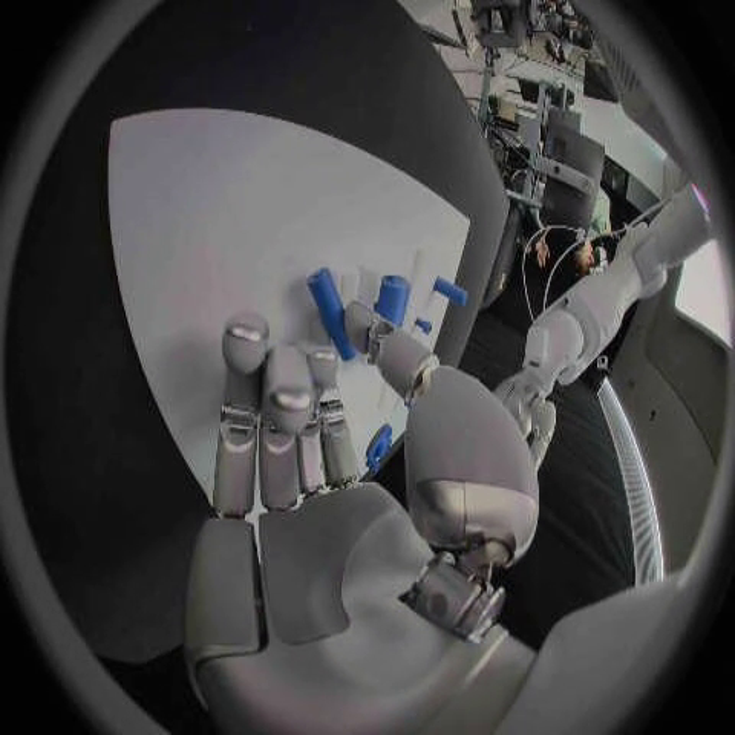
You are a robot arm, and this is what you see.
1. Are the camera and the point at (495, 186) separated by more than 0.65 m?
no
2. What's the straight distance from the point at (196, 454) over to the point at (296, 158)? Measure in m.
It's about 0.157 m.
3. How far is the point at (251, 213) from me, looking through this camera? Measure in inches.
Estimated at 3.2 in.
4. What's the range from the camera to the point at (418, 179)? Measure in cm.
Roughly 15.9 cm.
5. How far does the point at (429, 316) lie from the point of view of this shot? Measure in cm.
I'd say 29.3 cm.
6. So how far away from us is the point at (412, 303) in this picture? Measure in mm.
Close to 232 mm.
